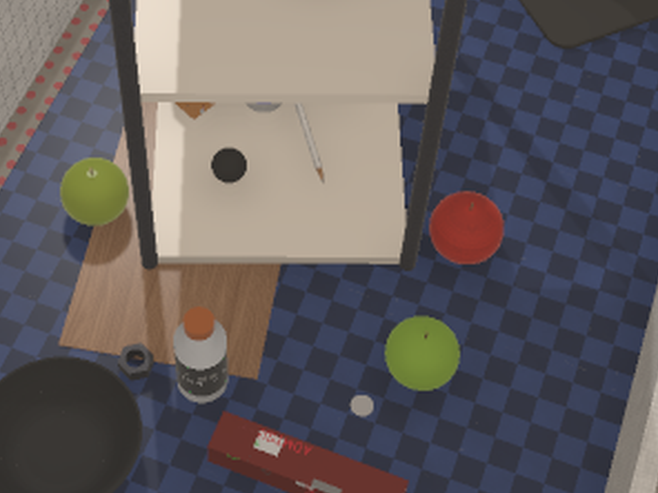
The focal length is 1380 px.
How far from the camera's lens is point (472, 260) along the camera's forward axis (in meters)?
1.480

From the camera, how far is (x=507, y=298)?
1496 mm

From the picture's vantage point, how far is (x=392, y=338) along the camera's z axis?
140.4 centimetres

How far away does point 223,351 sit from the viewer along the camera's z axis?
1.347 m

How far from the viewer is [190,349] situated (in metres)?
1.330

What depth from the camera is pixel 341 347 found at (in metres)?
1.456

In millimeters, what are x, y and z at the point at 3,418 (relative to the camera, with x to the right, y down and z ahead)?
(-326, 172, 1373)

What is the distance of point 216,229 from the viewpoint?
59.27 inches

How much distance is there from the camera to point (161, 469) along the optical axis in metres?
1.375

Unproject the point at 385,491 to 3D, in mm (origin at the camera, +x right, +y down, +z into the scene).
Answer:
(53, 234, 1336)

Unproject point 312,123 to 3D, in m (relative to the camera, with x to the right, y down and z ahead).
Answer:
(-0.019, -0.143, 1.587)

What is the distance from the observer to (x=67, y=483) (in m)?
1.358
